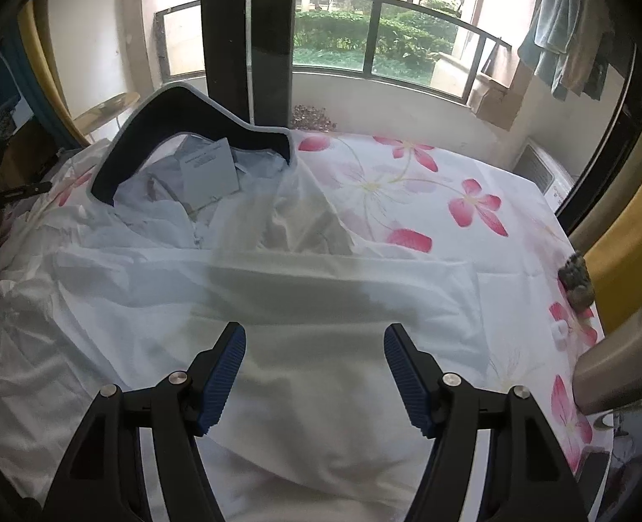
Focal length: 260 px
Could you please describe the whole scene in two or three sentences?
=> Two black gripper arms with dark ridged pads reach over a white garment with a black-lined opening, spread out on a surface. Beneath it is a white cloth with pink flowers. In the background there are windows with greenery outside, some hanging clothes and yellow fabric at the sides.
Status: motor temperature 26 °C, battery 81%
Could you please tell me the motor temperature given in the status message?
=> The motor temperature is 26 °C.
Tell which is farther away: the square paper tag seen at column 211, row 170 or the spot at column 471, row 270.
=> The square paper tag seen at column 211, row 170
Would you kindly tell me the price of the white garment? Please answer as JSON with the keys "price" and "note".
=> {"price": null, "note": "The price can't be told from the photo."}
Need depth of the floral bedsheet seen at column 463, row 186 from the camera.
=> 28.1 cm
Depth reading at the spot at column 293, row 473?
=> 10.9 cm
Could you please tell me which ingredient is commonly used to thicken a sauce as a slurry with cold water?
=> Cornstarch
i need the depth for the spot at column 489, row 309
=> 18.2 cm
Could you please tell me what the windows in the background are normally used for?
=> Letting in light and air
